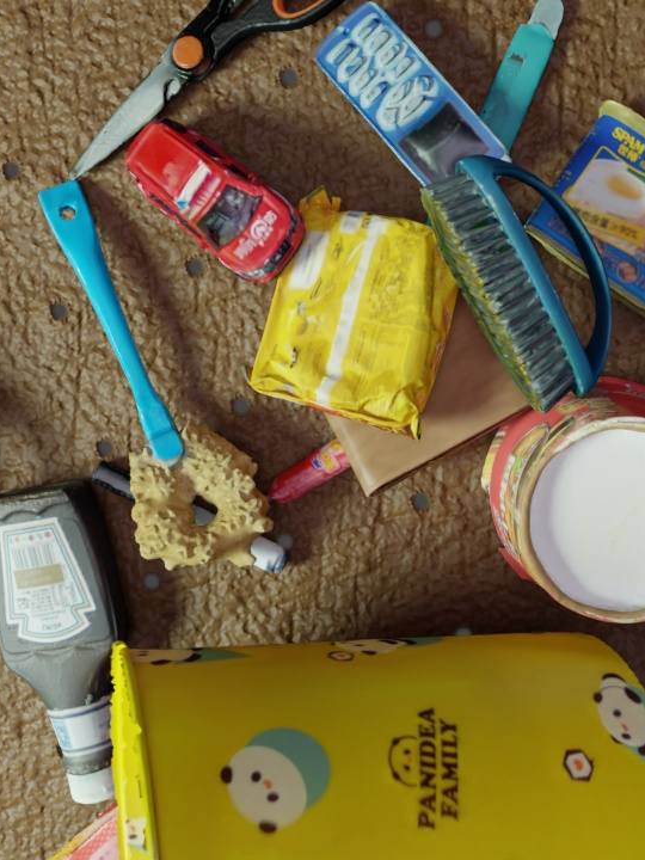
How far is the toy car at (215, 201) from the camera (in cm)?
62.0
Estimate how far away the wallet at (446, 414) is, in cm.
64.0
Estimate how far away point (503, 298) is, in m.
0.553
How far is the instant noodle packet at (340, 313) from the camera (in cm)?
62.1
